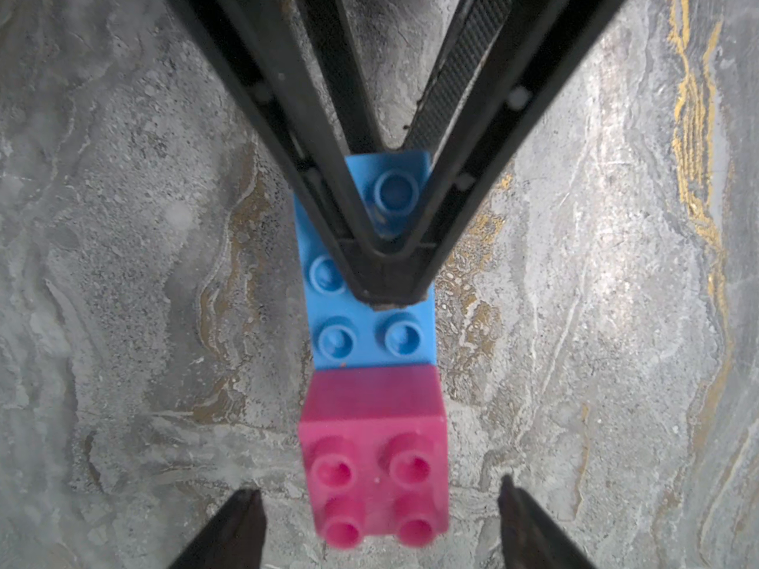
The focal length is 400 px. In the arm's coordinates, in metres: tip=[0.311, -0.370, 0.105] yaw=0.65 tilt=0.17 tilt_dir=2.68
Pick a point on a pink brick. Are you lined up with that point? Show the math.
Pink brick: at (373, 479)
Going straight down, the gripper lands at: (383, 513)
Error right in the image ~ -0.001 m
Error up in the image ~ 0.017 m
Image right, in the arm's axes = (cos(yaw), sin(yaw)) = (cos(0.65), sin(0.65)) = (0.796, 0.605)
Image up, in the arm's axes = (-sin(yaw), cos(yaw)) = (-0.605, 0.796)
Move = error right * image right + error up * image up = -0.001 * (0.796, 0.605) + 0.017 * (-0.605, 0.796) = (-0.011, 0.013) m
New position = tip + move = (0.311, -0.370) + (-0.011, 0.013) = (0.300, -0.357) m
Length of the move = sqrt((-0.011)**2 + 0.013**2) = 0.017 m
Lined up (within 0.02 m)? 0.017 < 0.02, so yes
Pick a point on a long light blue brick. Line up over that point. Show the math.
Long light blue brick: at (370, 328)
Going straight down, the gripper lands at: (383, 513)
Error right in the image ~ -0.003 m
Error up in the image ~ 0.040 m
Image right, in the arm's axes = (cos(yaw), sin(yaw)) = (cos(0.65), sin(0.65)) = (0.796, 0.605)
Image up, in the arm's axes = (-sin(yaw), cos(yaw)) = (-0.605, 0.796)
Move = error right * image right + error up * image up = -0.003 * (0.796, 0.605) + 0.040 * (-0.605, 0.796) = (-0.027, 0.030) m
New position = tip + move = (0.311, -0.370) + (-0.027, 0.030) = (0.284, -0.340) m
Length of the move = sqrt((-0.027)**2 + 0.030**2) = 0.040 m
Lined up already (within 0.02 m)? 0.040 >= 0.02, so no
